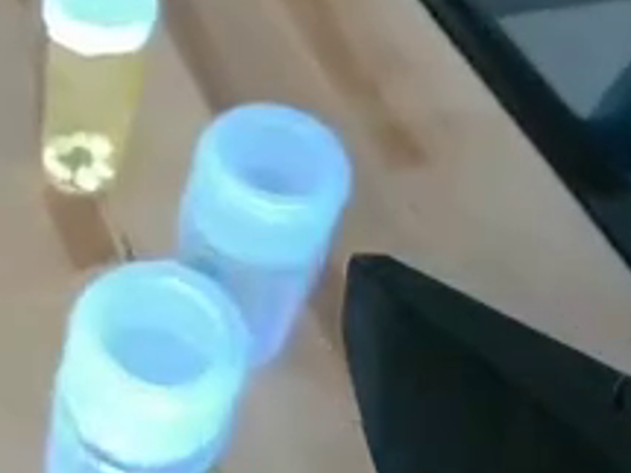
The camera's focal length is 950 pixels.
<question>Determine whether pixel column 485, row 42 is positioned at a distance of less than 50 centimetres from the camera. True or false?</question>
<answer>True.</answer>
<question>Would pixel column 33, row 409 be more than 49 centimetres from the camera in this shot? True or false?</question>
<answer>False.</answer>
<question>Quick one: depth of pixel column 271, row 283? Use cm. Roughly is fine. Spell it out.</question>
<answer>Twenty centimetres.</answer>
